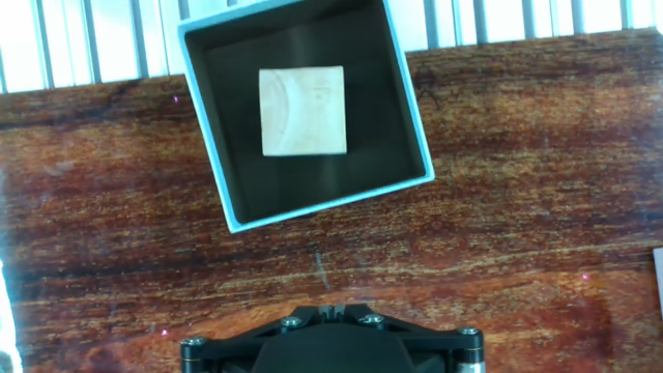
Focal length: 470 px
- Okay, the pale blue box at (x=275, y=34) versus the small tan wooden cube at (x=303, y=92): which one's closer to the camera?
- the small tan wooden cube
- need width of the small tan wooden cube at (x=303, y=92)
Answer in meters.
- approximately 0.058m
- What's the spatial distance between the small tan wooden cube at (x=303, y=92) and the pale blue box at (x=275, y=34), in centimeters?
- approximately 8.5cm
